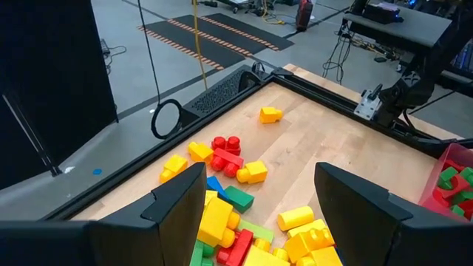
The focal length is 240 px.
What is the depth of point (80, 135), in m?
1.466
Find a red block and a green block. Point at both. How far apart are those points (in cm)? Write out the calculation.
Red block: pixel (225, 162), depth ≈ 49.4 cm
Green block: pixel (242, 199), depth ≈ 44.0 cm
Difference in the image plane ≈ 7.1 cm
Depth difference = 49.4 − 44.0 = 5.4 cm
Straight-line distance = √(difference in the image plane² + depth difference²) = √(7.1² + 5.4²) = 8.9 cm
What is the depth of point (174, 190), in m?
0.078
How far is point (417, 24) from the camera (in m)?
1.098
